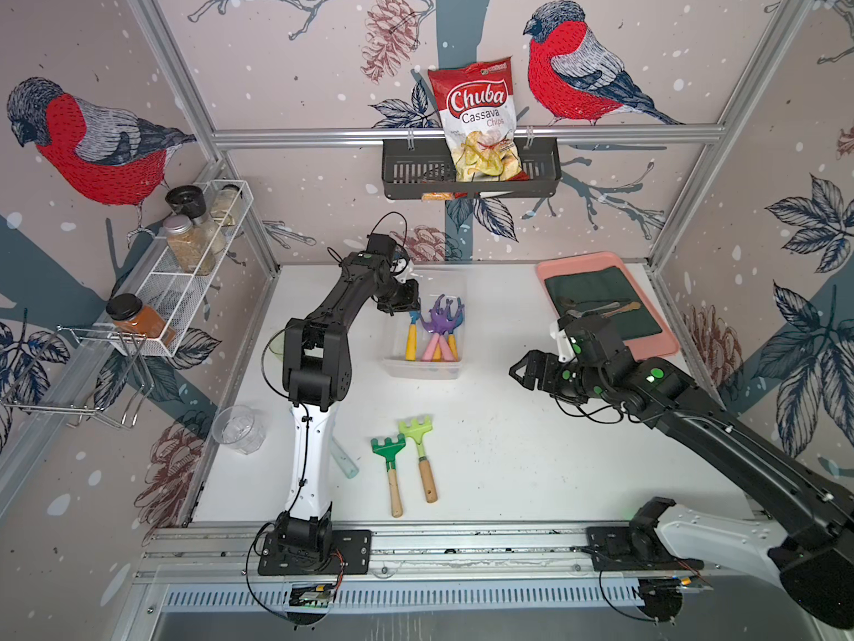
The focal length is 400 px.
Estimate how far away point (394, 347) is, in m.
1.041
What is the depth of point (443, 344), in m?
1.007
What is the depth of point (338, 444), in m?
0.880
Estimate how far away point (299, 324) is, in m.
0.617
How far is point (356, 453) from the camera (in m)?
0.869
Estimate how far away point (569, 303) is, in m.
1.111
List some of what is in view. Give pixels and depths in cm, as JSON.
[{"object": "lime green rake wooden handle", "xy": [417, 430], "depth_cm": 90.3}, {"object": "blue fork yellow handle", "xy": [453, 325], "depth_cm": 105.2}, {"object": "white wire shelf", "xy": [194, 247], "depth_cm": 73.5}, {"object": "metal spoon on cloth", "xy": [572, 313], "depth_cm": 108.9}, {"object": "dark green cloth", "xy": [605, 292], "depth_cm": 115.1}, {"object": "dark green rake wooden handle", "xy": [389, 450], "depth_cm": 86.9}]
